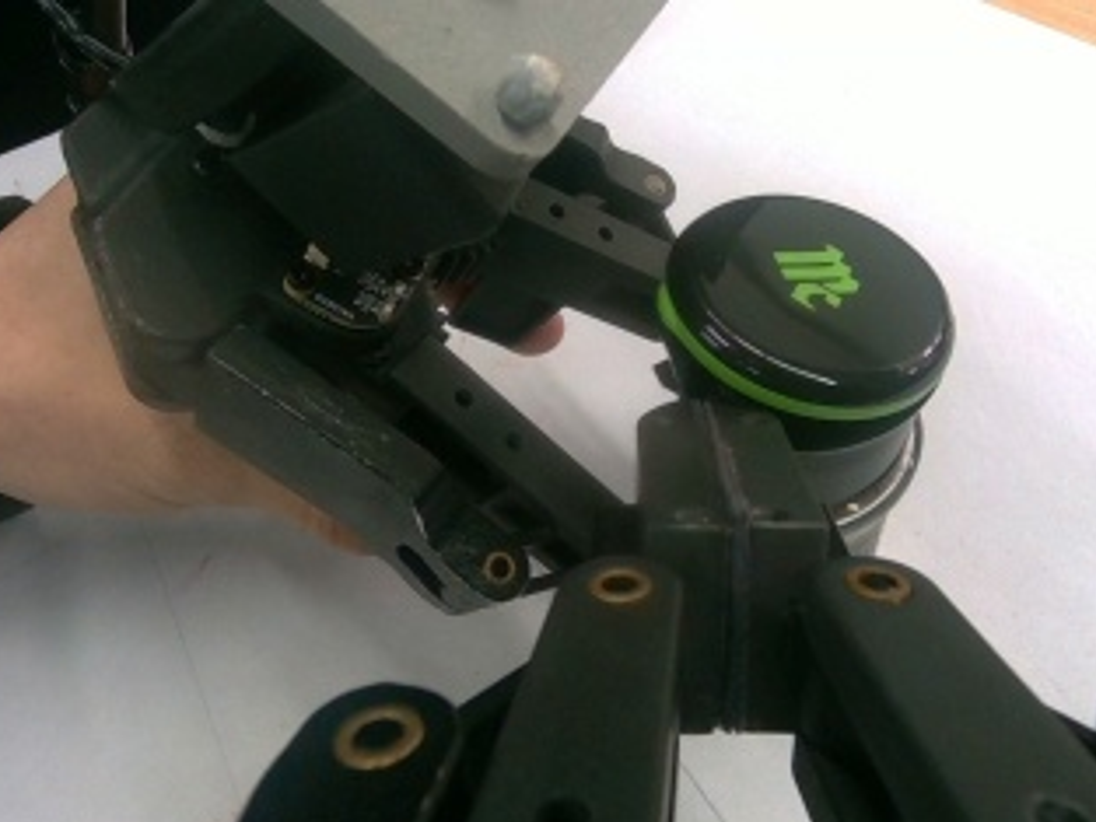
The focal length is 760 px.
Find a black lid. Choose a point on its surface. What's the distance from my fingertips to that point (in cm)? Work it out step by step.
Where the fingertips would meet: at (692, 463), depth ≈ 11.2 cm
Black lid: at (800, 295), depth ≈ 10.7 cm
Ahead = object depth − fingertip depth = 10.7 − 11.2 = -0.5 cm
Right of the fingertips ≈ 1.5 cm
Down from the fingertips ≈ -2.4 cm
Total distance = √(ahead² + right² + down²) = √((-0.5)² + 1.5² + (-2.4)²) = 2.9 cm
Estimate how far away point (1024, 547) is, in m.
0.193
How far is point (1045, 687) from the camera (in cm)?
17.4
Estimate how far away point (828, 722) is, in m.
0.086
